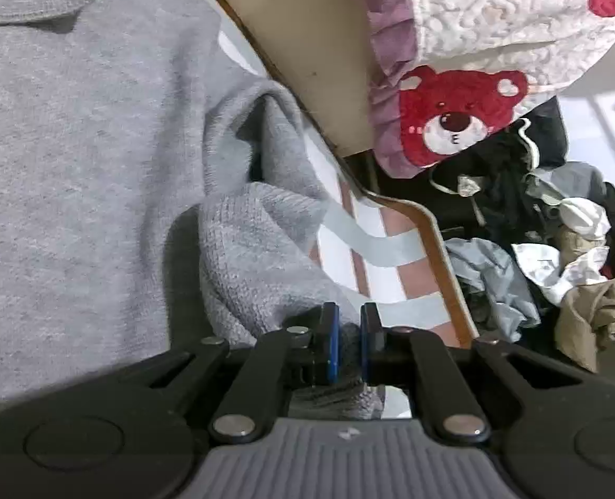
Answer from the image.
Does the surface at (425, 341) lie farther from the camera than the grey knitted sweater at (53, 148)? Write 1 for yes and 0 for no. 0
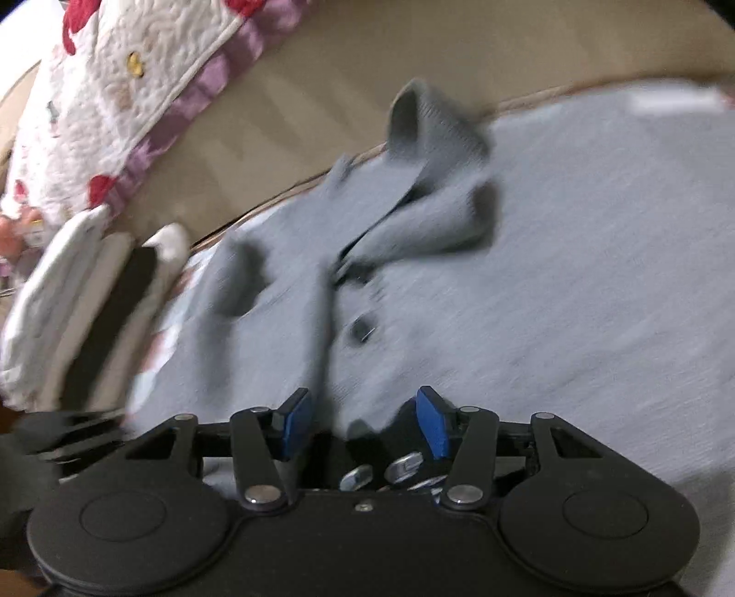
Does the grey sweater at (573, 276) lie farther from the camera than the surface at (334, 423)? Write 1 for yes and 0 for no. 0
